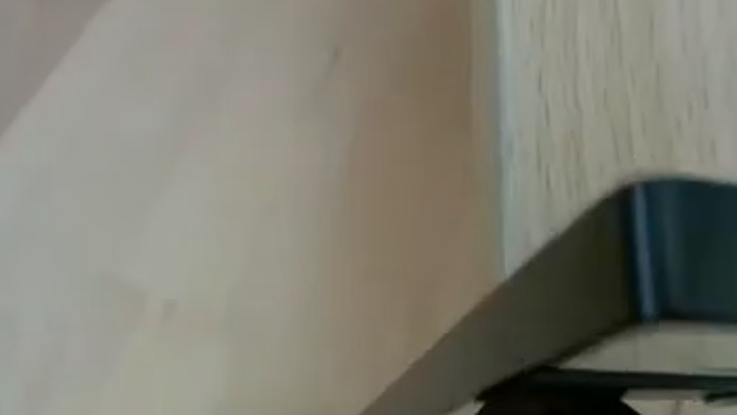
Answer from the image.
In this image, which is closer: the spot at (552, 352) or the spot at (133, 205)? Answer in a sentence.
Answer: Between the spot at (552, 352) and the spot at (133, 205), the one that comes first in depth is the spot at (552, 352).
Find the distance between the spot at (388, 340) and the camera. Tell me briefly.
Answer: The spot at (388, 340) appears at a camera distance of 21.9cm.
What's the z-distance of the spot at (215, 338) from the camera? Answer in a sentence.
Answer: By my estimate, the spot at (215, 338) is 21.0cm from the camera.
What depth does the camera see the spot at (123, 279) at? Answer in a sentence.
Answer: From where the picture was taken, the spot at (123, 279) is about 21.2cm away.
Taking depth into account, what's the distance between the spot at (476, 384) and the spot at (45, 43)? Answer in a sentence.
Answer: As the crow flies, the spot at (476, 384) to the spot at (45, 43) is 20.4cm.
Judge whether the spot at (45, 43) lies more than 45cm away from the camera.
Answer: No.
